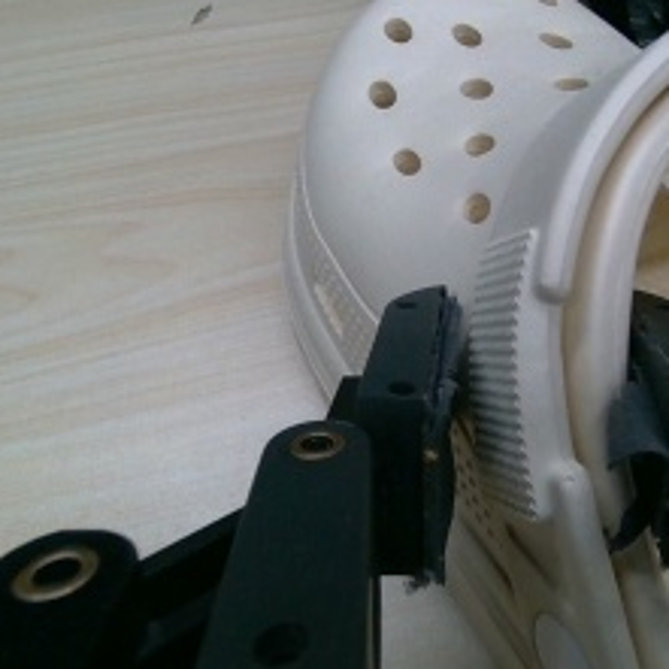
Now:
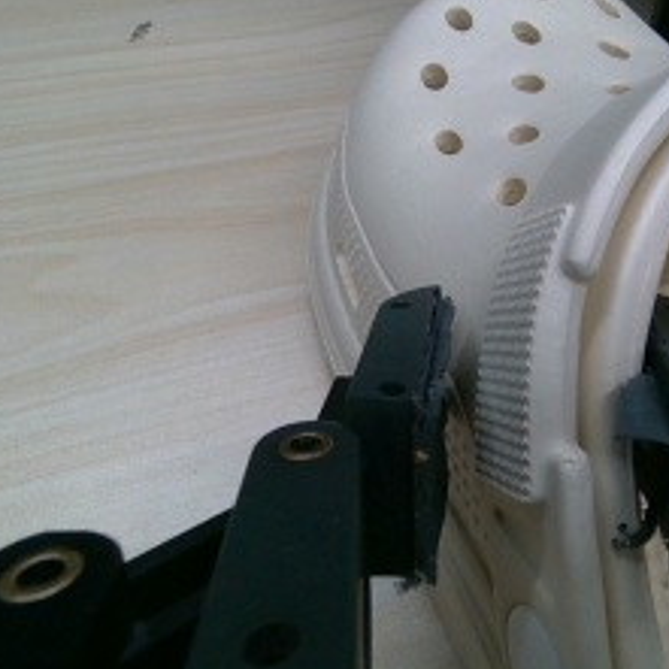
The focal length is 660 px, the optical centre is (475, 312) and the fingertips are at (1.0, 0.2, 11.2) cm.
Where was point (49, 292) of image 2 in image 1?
[119, 255]
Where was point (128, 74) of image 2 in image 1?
[190, 56]
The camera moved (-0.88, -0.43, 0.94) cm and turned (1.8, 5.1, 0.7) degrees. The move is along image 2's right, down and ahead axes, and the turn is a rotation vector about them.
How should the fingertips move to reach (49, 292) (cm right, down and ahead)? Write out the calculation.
Match in image 1: (119, 255)
Lens distortion: small
With the camera's turn undone = (119, 255) rotated by (-1.8, -5.1, -0.7) degrees = (39, 278)
Shift in y = 278 - 292 = -14 px
Pixels from centre = 278 - 312 = -34 px
Depth = (focal length * move down - pixels from centre * move ahead) / shift = (660 * (-0.43) - (-34) * 0.94) / (-14) = (-283.8 - (-31.96)) / (-14) = -251.84 / (-14) = 18.0 cm
Right of the camera = (x - centre x) * depth / focal length = (49 - 475) * 18.0 / 660 = -11.6 cm
Down from the camera = (y - centre y) * depth / focal length = (292 - 312) * 18.0 / 660 = -0.5 cm
Offset = (right, down, depth) - fingertips = (-11.6, -0.5, 18.0) - (1.0, 0.2, 11.2) = (-12.6, -0.7, 6.8) cm
Between the fingers? no
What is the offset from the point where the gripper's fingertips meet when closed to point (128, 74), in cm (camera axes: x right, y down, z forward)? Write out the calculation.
Match in image 1: (190, 56)
Lens distortion: small
With the camera's turn undone = (190, 56) rotated by (-1.8, -5.1, -0.7) degrees = (118, 73)
Shift in x = 118 - 128 = -10 px
Pixels from centre = 118 - 475 = -357 px
Depth = (focal length * move right - pixels from centre * move ahead) / shift = (660 * (-0.88) - (-357) * 0.94) / (-10) = (-580.8 - (-335.58)) / (-10) = -245.22 / (-10) = 24.5 cm
Right of the camera = (x - centre x) * depth / focal length = (128 - 475) * 24.5 / 660 = -12.9 cm
Down from the camera = (y - centre y) * depth / focal length = (74 - 312) * 24.5 / 660 = -8.8 cm
Offset = (right, down, depth) - fingertips = (-12.9, -8.8, 24.5) - (1.0, 0.2, 11.2) = (-13.9, -9.0, 13.3) cm
Between the fingers? no
